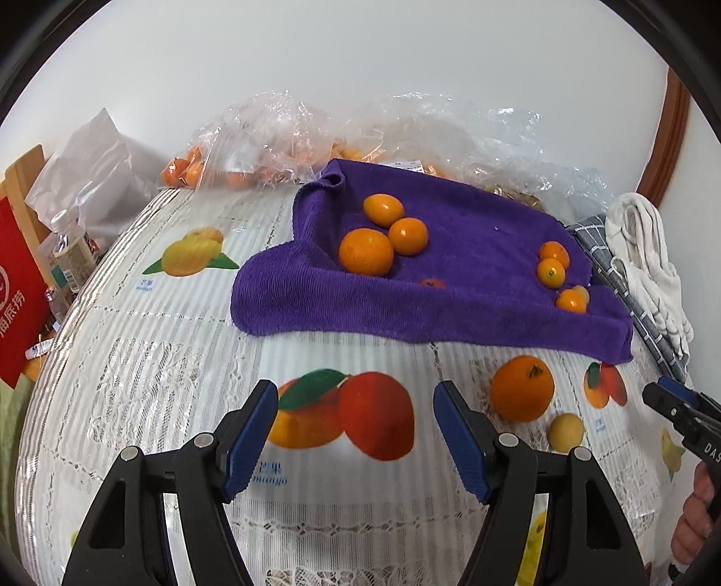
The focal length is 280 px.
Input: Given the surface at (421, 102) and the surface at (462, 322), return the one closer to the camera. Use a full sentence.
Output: From the camera's viewpoint, the closer of the surface at (421, 102) and the surface at (462, 322) is the surface at (462, 322).
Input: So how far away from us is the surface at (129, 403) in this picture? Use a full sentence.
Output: The distance between the lens and the surface at (129, 403) is 115 mm.
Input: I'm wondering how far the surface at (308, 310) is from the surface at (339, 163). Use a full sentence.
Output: Going straight from the surface at (339, 163) to the surface at (308, 310) covers 207 mm.
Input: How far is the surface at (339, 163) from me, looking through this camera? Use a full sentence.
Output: The surface at (339, 163) has a depth from the camera of 282 mm.
